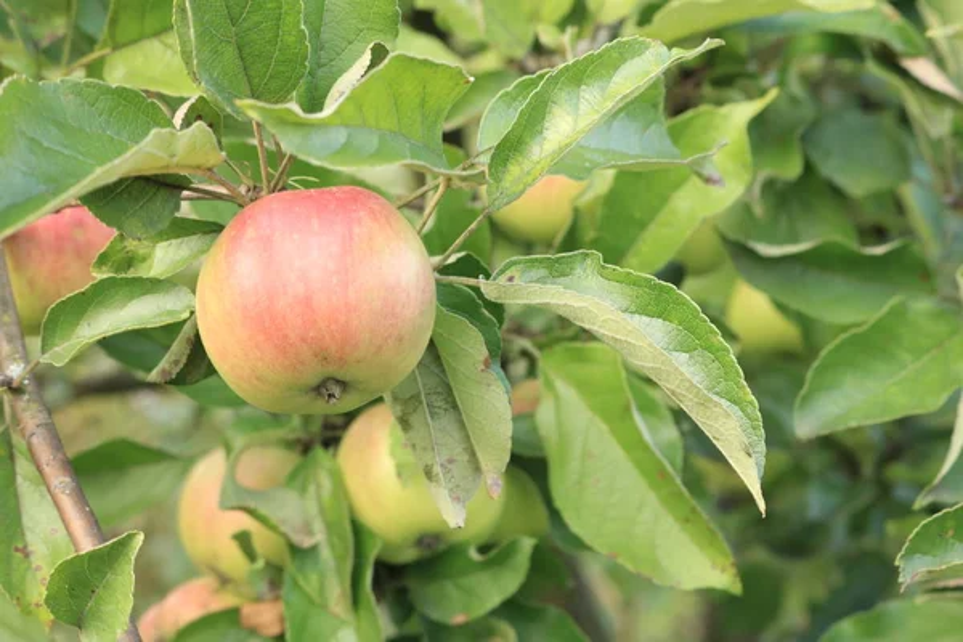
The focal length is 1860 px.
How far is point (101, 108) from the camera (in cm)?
54.5
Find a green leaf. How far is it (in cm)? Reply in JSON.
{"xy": [649, 342], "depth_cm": 54.8}
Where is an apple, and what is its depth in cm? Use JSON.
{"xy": [316, 300], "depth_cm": 54.8}
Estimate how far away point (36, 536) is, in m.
0.66
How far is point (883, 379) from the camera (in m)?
0.77
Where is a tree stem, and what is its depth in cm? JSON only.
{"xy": [262, 156], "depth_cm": 58.5}
